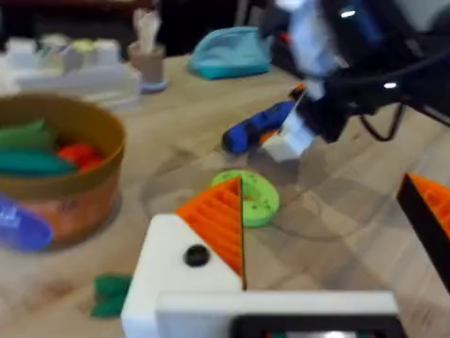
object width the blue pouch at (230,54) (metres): 0.10
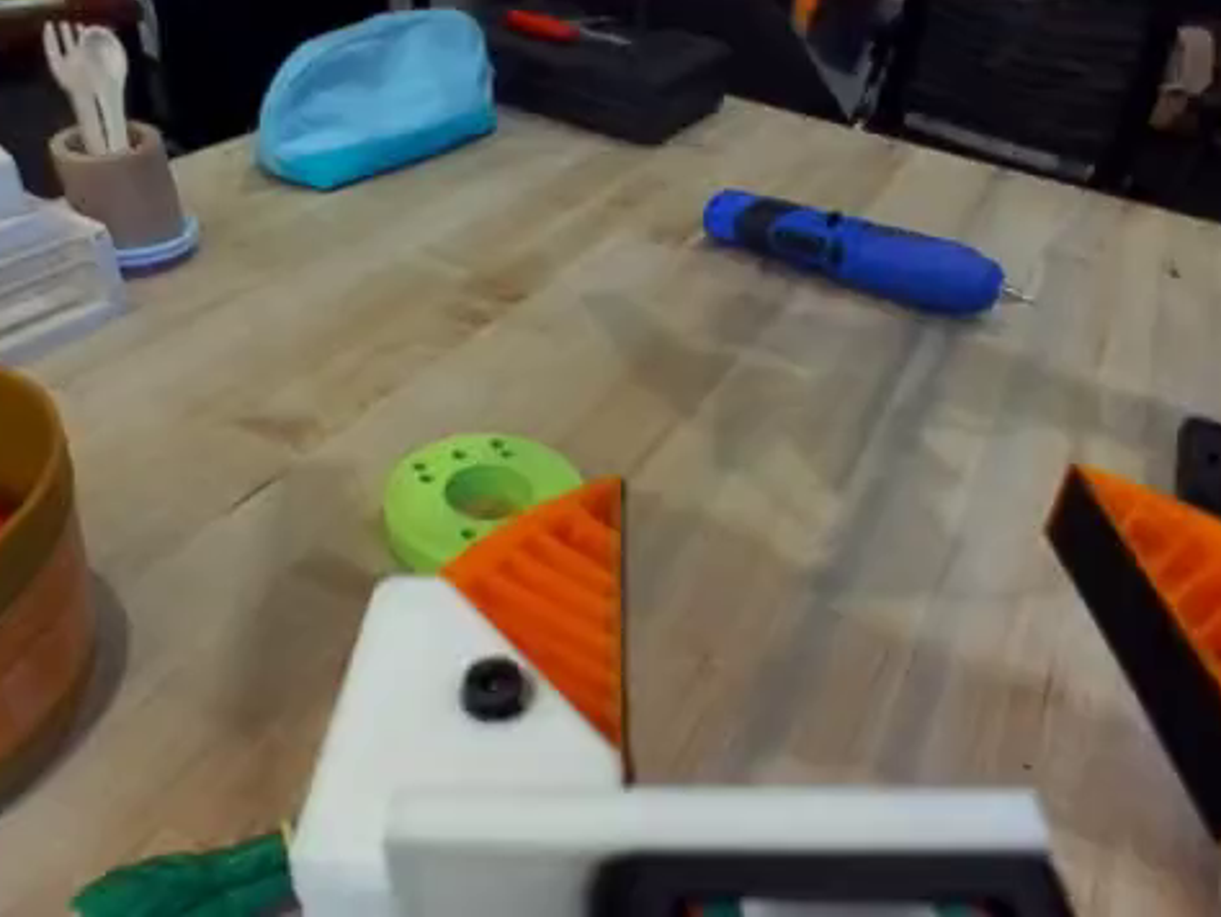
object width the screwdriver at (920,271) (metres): 0.04
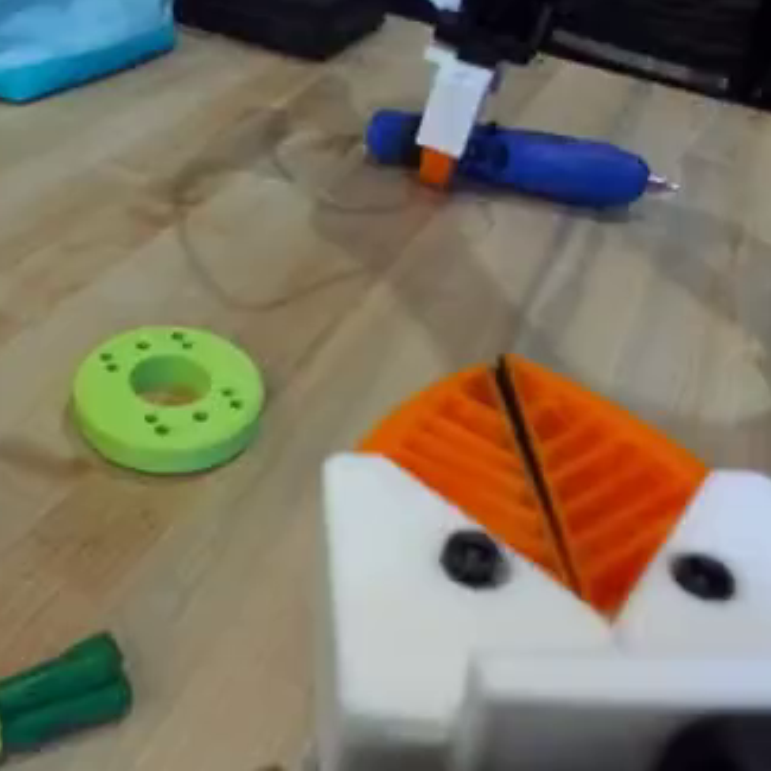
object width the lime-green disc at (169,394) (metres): 0.08
